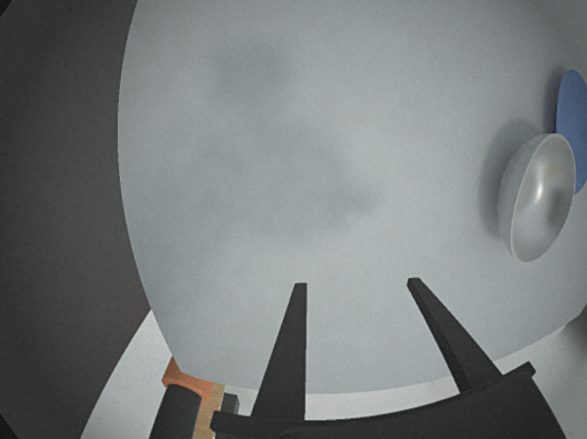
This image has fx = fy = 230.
Input: Could you check which is nearer to the camera, the point at (139, 366) or the bowl located at (536, 196)?
Output: bowl located at (536, 196)
Input: What is the depth value of the point at (288, 242) (centimetres)? Number only.
Output: 17.5
Input: If you measured straight from the point at (168, 223) to the point at (491, 227) with a ruler, what would you get (centimetres)? Number only.
Output: 30.2
Input: Let me know the depth of the point at (498, 350). Give it in centimetres. Number only.
Output: 26.7
Input: Distance from camera: which is greater, the point at (507, 117) or the point at (491, 227)?
Output: point at (491, 227)
Input: Please report the distance between the lens and the point at (168, 223). Give it in centimetres. Number only.
Output: 17.3
Input: Estimate depth: the point at (335, 192). Give it in centimetres. Number only.
Output: 15.8
